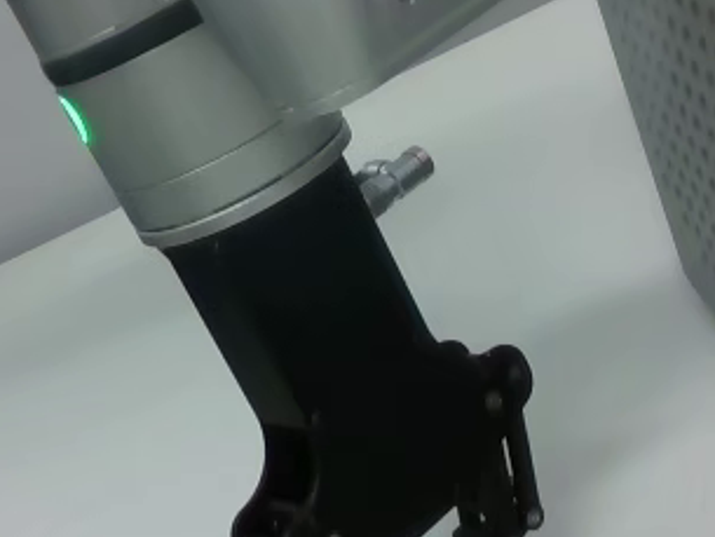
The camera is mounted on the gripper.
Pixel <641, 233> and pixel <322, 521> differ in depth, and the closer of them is pixel <322, 521>.
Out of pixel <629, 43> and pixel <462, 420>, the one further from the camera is pixel <629, 43>.
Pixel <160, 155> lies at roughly thirty centimetres from the camera.
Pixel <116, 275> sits seventy-three centimetres from the camera.
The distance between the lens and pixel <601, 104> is sixty-nine centimetres.
